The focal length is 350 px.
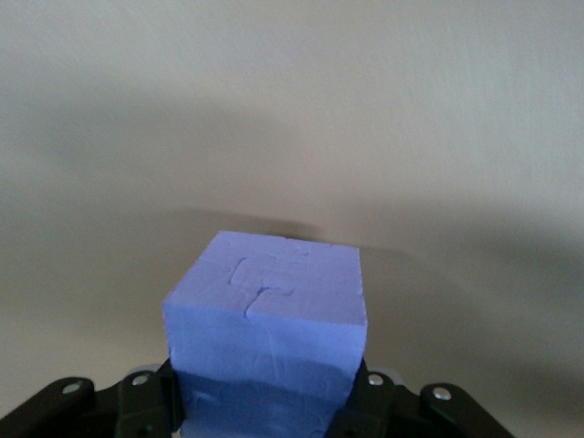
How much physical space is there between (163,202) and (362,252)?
0.115 m

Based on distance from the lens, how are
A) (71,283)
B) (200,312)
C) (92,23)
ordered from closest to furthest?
1. (200,312)
2. (92,23)
3. (71,283)

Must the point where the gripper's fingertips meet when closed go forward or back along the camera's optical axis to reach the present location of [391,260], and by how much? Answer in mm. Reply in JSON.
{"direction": "forward", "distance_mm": 34}

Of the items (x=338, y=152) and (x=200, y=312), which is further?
(x=338, y=152)

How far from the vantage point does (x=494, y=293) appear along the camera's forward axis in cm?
19.9

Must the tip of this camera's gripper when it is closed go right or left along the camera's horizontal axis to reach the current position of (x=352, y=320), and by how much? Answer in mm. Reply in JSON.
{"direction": "right", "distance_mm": 28}

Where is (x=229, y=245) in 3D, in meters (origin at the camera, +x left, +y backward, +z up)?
(0.027, -0.145, -0.009)

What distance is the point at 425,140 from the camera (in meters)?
0.177

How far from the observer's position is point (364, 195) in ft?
0.617

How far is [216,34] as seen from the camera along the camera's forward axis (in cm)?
17.0

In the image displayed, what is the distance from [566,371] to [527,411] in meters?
0.035

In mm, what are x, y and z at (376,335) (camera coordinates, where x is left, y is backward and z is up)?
(-49, -213, -68)

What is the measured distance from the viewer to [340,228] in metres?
0.195

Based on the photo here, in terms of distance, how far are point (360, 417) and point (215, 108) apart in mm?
152

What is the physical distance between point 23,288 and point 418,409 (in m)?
0.240

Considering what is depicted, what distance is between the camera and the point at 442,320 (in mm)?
207

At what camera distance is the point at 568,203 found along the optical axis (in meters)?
0.181

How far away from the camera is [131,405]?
98 mm

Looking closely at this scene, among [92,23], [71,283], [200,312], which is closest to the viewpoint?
[200,312]

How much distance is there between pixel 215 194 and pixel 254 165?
0.027 metres

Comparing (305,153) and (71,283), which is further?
(71,283)

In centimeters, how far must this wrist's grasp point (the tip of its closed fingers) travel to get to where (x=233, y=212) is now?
7.9

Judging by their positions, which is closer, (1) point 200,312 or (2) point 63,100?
(1) point 200,312

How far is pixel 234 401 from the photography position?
0.118m

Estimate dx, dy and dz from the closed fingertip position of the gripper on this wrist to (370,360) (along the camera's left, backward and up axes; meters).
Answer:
(-0.057, -0.055, -0.024)

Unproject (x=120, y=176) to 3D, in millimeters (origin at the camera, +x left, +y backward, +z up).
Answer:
(97, -195, 26)

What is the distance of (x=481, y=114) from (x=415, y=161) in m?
0.037
